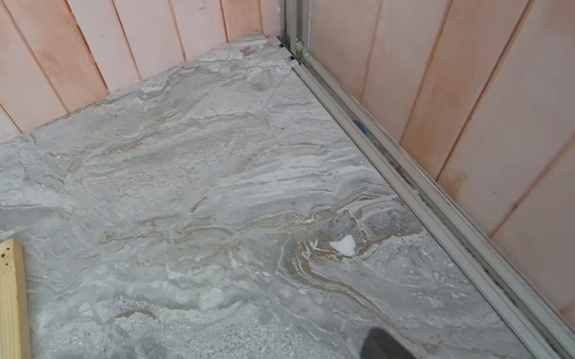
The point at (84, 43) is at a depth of 419 millimetres.
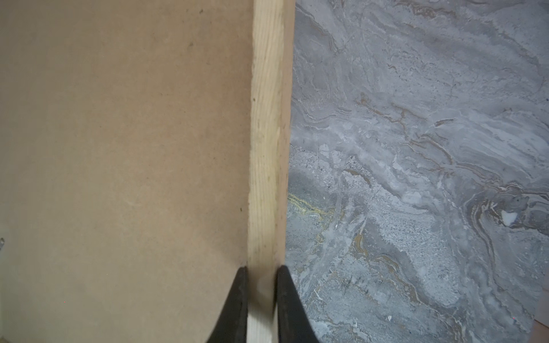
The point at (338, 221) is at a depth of 240 millimetres.
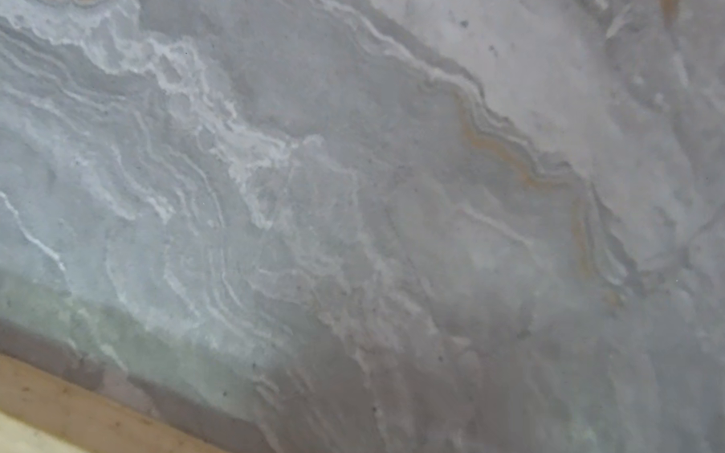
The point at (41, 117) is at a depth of 120 millimetres.
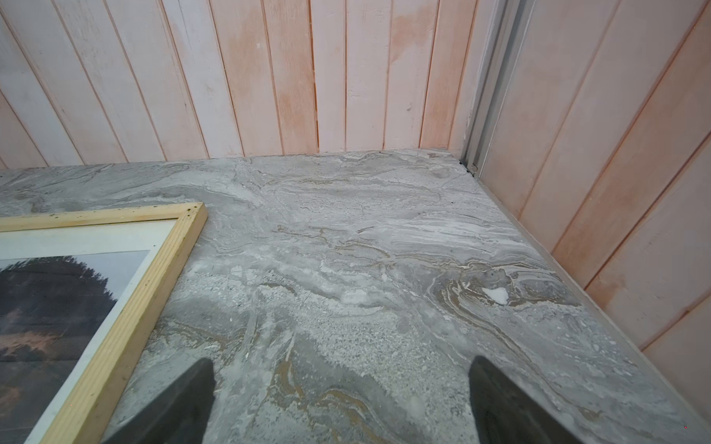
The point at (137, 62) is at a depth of 381 millimetres.
